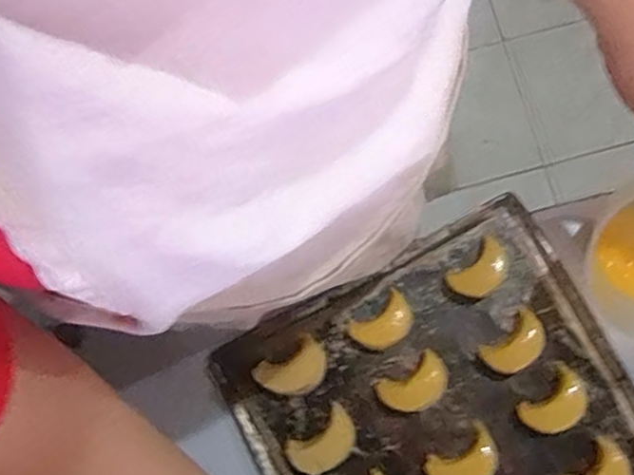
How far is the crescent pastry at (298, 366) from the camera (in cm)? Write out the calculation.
Edge pixels: (258, 384), (323, 345)
Real size ≈ 6.9 cm
Size in pixels = √((323 - 258)² + (384 - 345)²) = 76 px
Focal length ≈ 640 px
Depth = focal length × real size / size in pixels = 640 × 6.9 / 76 = 58.1 cm
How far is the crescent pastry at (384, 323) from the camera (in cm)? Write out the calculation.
Edge pixels: (353, 340), (405, 299)
Real size ≈ 6.0 cm
Size in pixels = √((405 - 353)² + (340 - 299)²) = 66 px
Depth = focal length × real size / size in pixels = 640 × 6.0 / 66 = 58.2 cm
